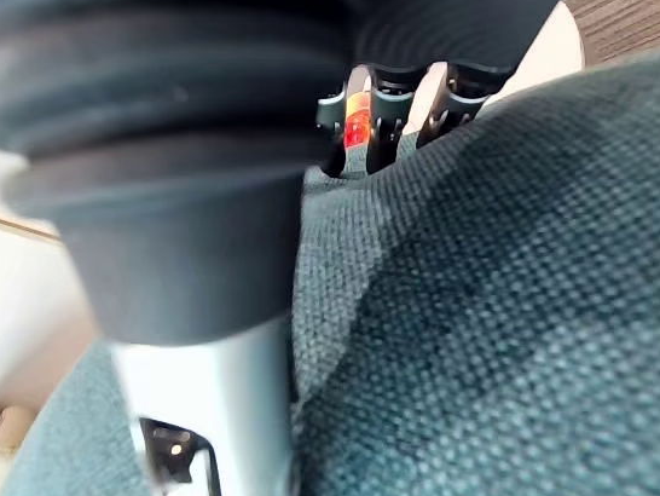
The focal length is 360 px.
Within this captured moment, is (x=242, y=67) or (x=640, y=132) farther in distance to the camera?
(x=640, y=132)

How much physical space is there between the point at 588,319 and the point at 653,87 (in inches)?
2.21

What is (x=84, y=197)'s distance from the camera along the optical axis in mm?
48

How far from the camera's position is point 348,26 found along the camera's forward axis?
0.059 meters

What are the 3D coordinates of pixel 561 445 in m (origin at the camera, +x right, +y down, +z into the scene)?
(0.036, 0.030, 0.055)

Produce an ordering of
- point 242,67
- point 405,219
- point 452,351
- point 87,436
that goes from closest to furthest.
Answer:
point 242,67 → point 452,351 → point 405,219 → point 87,436

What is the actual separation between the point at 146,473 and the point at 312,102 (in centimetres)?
7.0

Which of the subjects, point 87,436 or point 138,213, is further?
point 87,436

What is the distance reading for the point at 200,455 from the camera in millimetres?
64

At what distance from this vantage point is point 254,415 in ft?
0.208

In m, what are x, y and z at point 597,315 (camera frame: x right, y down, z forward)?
(0.045, 0.011, 0.061)

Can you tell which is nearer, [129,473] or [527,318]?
[527,318]

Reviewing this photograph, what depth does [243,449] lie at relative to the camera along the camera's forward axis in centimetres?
6.4

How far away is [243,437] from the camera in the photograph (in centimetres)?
6.3

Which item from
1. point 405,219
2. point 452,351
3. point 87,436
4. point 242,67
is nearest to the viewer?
point 242,67

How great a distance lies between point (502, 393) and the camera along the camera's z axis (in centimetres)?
5.9

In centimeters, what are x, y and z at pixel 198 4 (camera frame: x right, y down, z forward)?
(-1.6, -2.9, 4.4)

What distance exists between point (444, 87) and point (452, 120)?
1.2cm

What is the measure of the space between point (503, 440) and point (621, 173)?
5.4cm

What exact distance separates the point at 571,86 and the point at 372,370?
8.5 centimetres

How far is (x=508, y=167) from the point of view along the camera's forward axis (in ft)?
0.273

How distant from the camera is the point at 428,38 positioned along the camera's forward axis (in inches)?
2.92

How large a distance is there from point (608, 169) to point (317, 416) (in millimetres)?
76
